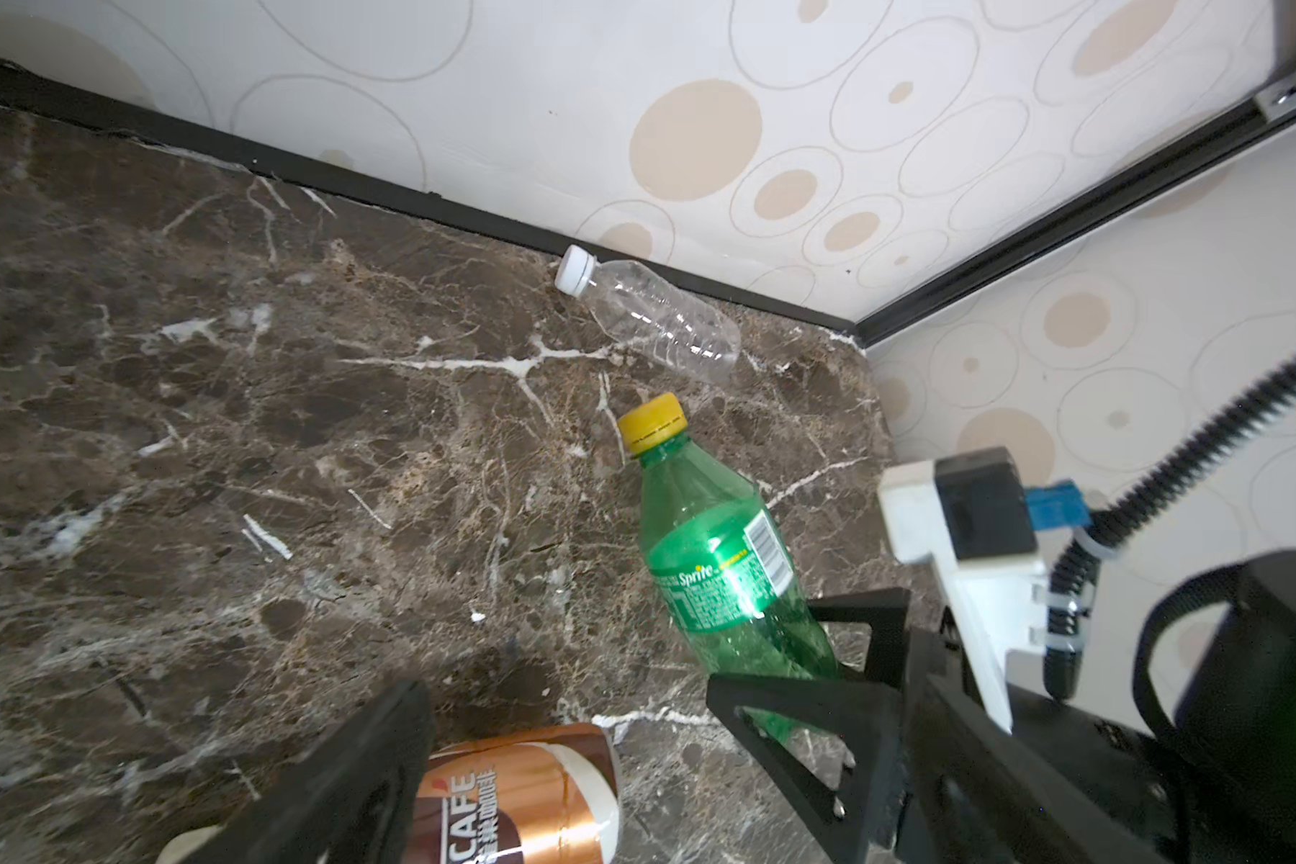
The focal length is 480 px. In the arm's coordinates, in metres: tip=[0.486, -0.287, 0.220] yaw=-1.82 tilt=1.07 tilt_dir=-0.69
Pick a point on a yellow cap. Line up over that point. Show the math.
Yellow cap: pixel (655, 421)
Spot straight below the gripper: (408, 698)
Gap right in the image ≈ 0.049 m
Gap up in the image ≈ 0.102 m
Image right, in the arm's axes = (cos(yaw), sin(yaw)) = (cos(-1.82), sin(-1.82)) = (-0.247, -0.969)
Image up, in the arm's axes = (-sin(yaw), cos(yaw)) = (0.969, -0.247)
Move = gap right · image right + gap up · image up = 0.049 · (-0.247, -0.969) + 0.102 · (0.969, -0.247) = (0.087, -0.073) m
Goal = tip + move = (0.486, -0.287) + (0.087, -0.073) = (0.573, -0.360) m
Distance to move = √(0.087² + (-0.073)²) = 0.114 m
Lined up before moving (within 0.02 m)? 0.114 ≥ 0.02, so no
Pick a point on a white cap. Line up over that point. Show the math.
White cap: pixel (579, 262)
Spot straight below the gripper: (408, 698)
Gap right in the image ≈ 0.050 m
Gap up in the image ≈ 0.262 m
Image right, in the arm's axes = (cos(yaw), sin(yaw)) = (cos(-1.82), sin(-1.82)) = (-0.247, -0.969)
Image up, in the arm's axes = (-sin(yaw), cos(yaw)) = (0.969, -0.247)
Move = gap right · image right + gap up · image up = 0.050 · (-0.247, -0.969) + 0.262 · (0.969, -0.247) = (0.242, -0.113) m
Goal = tip + move = (0.486, -0.287) + (0.242, -0.113) = (0.728, -0.400) m
Distance to move = √(0.242² + (-0.113)²) = 0.267 m
Lined up before moving (within 0.02 m)? 0.267 ≥ 0.02, so no
